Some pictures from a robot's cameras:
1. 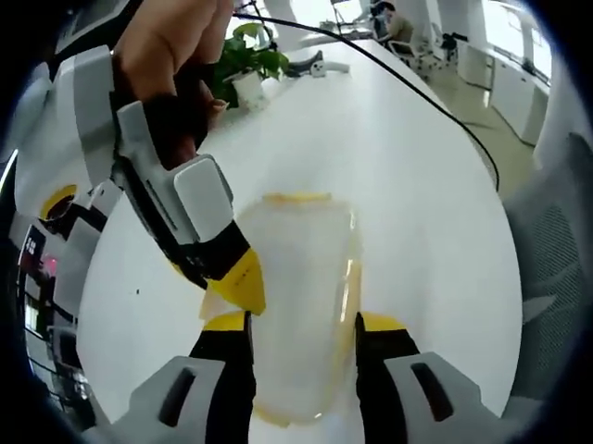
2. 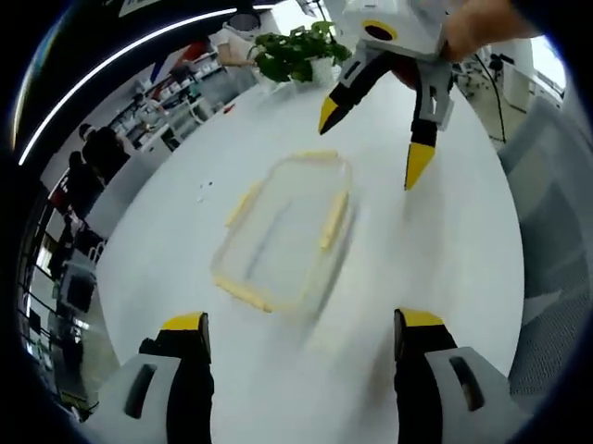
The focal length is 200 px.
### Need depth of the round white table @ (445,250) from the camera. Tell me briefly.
Approximately 7.0 inches.

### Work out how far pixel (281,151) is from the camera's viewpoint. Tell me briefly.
Roughly 15.3 inches from the viewpoint.

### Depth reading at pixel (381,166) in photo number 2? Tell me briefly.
11.1 inches.

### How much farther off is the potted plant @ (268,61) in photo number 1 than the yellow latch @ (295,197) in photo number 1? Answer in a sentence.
That's about 6.3 inches.

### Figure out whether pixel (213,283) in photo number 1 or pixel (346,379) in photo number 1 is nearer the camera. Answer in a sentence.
Pixel (213,283) in photo number 1 is closer.

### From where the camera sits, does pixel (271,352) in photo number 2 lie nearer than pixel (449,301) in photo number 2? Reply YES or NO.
NO.

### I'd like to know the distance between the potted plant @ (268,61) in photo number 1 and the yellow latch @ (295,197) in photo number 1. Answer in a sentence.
The distance is about 18.5 inches.

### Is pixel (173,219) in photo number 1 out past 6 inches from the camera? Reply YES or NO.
NO.

